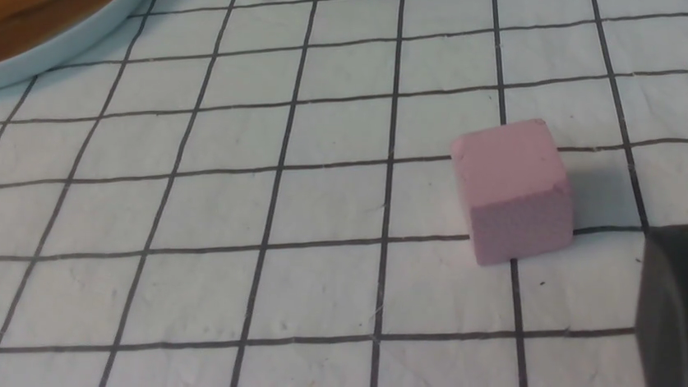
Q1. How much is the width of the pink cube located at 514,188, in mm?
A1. 36 mm

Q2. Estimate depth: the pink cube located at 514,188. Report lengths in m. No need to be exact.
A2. 0.25 m

